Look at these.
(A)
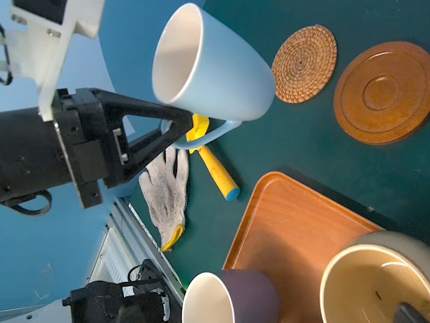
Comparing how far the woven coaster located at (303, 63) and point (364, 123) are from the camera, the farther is the woven coaster located at (303, 63).
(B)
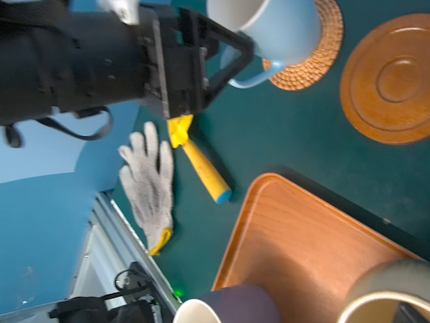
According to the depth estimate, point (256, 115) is 35.1 cm from the camera.
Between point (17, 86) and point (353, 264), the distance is 27.7 cm.
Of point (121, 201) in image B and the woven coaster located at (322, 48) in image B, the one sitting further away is point (121, 201) in image B.
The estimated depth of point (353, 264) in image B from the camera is 23.8 cm.
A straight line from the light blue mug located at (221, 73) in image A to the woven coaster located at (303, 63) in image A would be 19.5 cm long.
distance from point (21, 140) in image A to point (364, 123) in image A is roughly 30.2 cm
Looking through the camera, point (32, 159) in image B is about 56.5 cm away.
